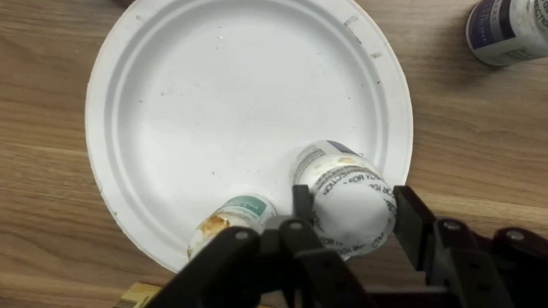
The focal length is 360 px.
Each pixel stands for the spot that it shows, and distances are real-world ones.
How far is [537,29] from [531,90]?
0.08 m

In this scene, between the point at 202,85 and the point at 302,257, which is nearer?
the point at 302,257

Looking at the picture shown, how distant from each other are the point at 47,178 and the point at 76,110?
0.192 feet

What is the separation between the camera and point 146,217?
10.37 inches

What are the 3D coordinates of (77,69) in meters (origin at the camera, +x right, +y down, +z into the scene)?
(-0.141, -0.061, 0.266)

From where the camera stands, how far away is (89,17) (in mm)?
260

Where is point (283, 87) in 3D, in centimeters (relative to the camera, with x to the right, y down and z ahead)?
(0.7, -4.6, 25.1)

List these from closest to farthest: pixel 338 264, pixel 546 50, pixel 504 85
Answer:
pixel 338 264
pixel 546 50
pixel 504 85

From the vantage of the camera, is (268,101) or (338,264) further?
(268,101)

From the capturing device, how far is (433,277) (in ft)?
0.39

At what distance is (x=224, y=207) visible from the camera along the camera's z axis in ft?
0.69

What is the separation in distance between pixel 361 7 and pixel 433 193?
0.453 feet

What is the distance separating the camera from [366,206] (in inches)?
6.22

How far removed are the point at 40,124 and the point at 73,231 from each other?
85 mm

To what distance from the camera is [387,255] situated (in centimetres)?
26.2

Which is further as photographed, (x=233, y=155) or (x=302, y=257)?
(x=233, y=155)

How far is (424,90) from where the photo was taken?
24.3 centimetres

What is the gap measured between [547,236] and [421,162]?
10.4 cm

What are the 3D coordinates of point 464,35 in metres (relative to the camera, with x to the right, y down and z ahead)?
(0.126, -0.079, 0.235)

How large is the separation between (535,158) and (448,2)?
12.2 cm

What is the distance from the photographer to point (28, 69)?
27.0cm

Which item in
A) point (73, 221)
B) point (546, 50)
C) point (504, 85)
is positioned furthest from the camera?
point (73, 221)

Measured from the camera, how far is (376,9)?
23.9cm
